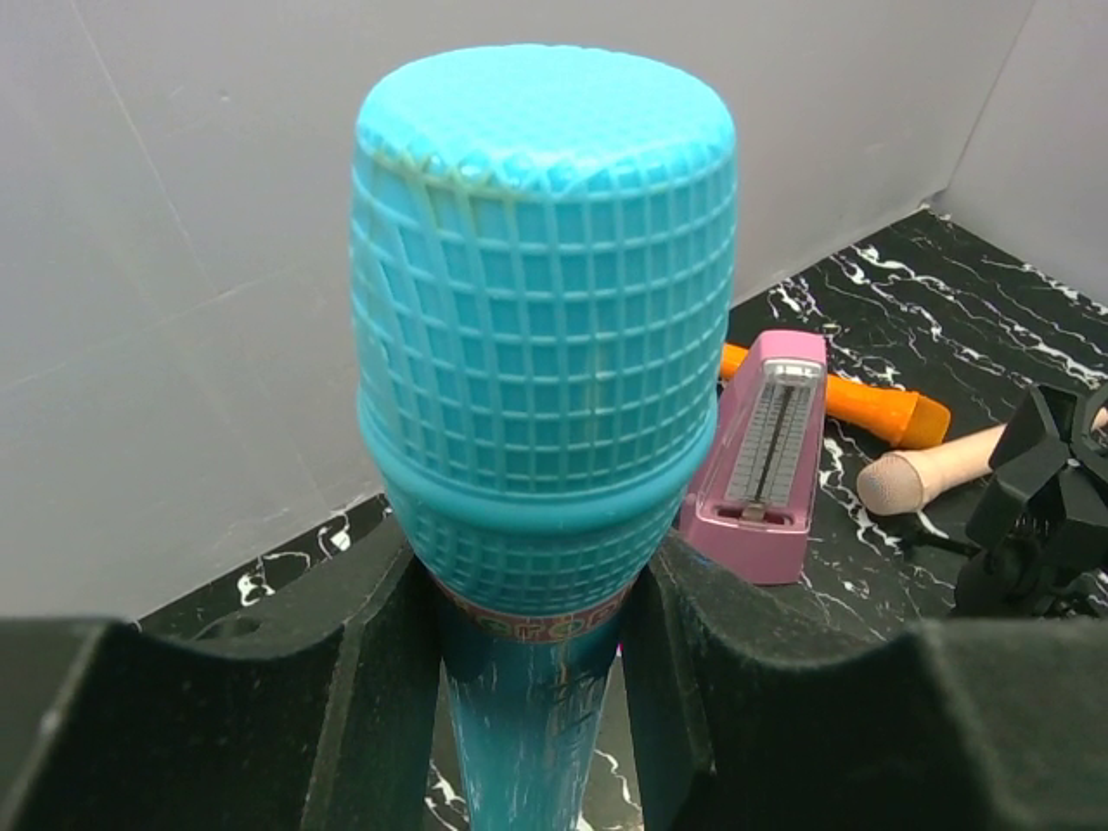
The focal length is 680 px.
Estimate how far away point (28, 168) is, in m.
0.31
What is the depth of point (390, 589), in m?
0.09
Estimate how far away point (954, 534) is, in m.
0.53
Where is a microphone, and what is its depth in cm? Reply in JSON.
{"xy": [544, 212], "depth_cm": 5.6}
